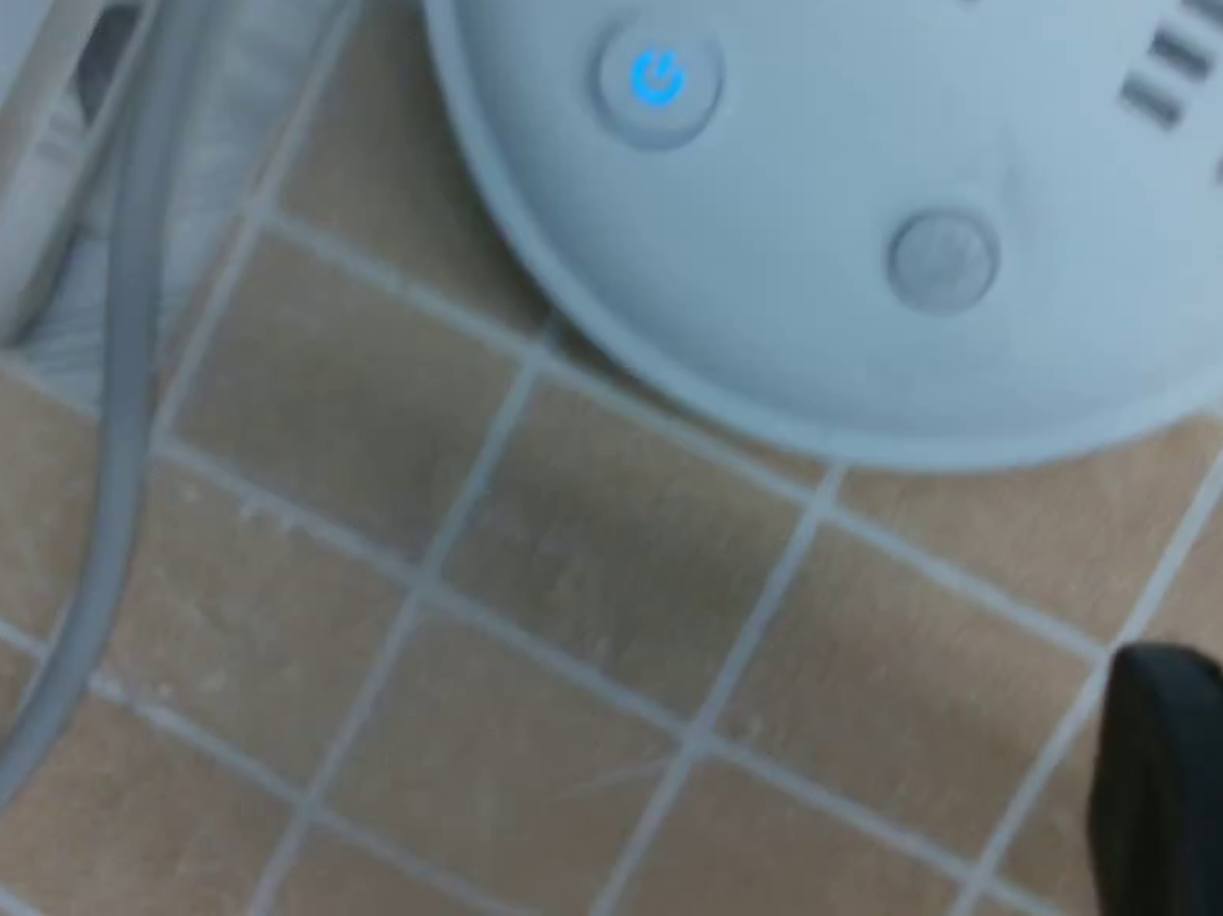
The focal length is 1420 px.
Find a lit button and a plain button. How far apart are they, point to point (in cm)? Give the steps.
Lit button: at (659, 82), depth ≈ 17.5 cm
Plain button: at (945, 258), depth ≈ 17.6 cm
Gap in the image plane ≈ 4.2 cm
Depth gap = 17.6 − 17.5 = 0.1 cm
Distance = √(gap in the image plane² + depth gap²) = √(4.2² + 0.1²) = 4.2 cm
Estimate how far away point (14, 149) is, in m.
0.187
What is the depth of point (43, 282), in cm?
20.2
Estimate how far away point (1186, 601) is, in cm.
20.9
